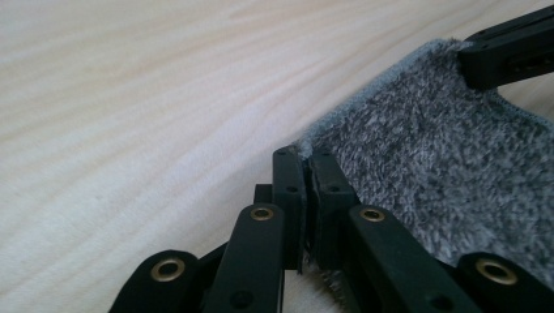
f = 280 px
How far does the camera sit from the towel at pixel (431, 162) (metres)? 0.12 m.
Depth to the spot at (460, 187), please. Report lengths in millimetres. 113 mm.
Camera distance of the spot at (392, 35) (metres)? 0.18 m.
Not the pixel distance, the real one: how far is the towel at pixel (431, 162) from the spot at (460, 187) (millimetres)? 14 mm.
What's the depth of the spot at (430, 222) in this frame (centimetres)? 10 cm.
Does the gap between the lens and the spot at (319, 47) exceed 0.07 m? Yes.
